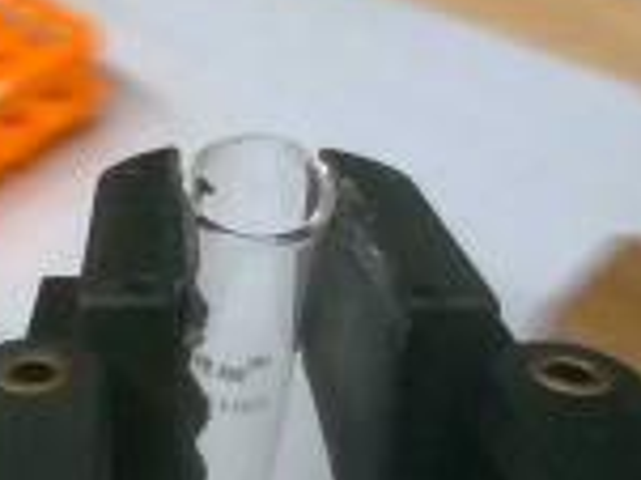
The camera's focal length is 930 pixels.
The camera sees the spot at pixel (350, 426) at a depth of 8 cm.
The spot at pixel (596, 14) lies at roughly 47 cm from the camera.
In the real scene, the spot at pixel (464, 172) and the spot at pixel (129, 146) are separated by 14 cm, point to point.
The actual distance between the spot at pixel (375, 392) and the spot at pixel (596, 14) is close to 43 cm.
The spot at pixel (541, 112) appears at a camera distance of 39 cm.
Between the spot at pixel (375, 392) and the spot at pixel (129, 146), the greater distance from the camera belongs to the spot at pixel (129, 146).
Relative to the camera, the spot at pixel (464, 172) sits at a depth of 37 cm.
